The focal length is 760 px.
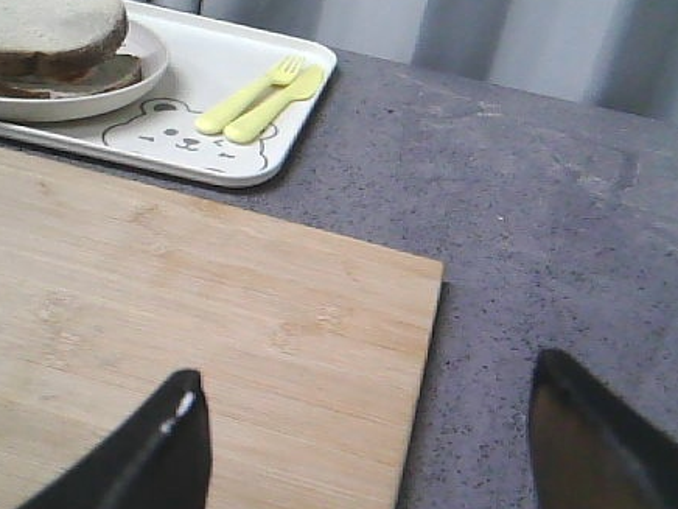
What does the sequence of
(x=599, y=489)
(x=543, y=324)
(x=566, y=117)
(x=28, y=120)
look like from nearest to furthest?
1. (x=599, y=489)
2. (x=543, y=324)
3. (x=28, y=120)
4. (x=566, y=117)

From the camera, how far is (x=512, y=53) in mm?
753

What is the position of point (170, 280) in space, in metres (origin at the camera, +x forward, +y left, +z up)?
(0.393, 0.085, -0.013)

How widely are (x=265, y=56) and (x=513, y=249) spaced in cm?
31.1

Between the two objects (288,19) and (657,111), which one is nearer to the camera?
(657,111)

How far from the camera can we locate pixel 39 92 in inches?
20.39

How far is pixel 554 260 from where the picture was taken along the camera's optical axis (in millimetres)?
492

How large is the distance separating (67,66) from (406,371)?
0.320m

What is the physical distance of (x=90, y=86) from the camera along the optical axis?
0.532m

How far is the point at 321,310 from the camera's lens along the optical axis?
0.391 meters

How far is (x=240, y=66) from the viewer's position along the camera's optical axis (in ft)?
2.152

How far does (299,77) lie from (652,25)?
333mm

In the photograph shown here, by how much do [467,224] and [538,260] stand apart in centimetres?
5.3

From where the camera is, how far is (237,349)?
14.19 inches

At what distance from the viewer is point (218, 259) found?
41.3 centimetres

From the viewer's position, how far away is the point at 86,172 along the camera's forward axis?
0.462m

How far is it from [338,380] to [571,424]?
0.864 feet

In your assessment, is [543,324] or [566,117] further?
[566,117]

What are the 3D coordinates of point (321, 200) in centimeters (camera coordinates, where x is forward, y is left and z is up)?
(50.8, 1.2, 3.6)

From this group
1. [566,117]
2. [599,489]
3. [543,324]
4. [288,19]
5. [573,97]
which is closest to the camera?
[599,489]

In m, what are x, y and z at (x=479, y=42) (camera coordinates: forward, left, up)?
(0.761, -0.142, 0.214)

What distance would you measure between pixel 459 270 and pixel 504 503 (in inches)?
6.46

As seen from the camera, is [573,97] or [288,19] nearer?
[573,97]
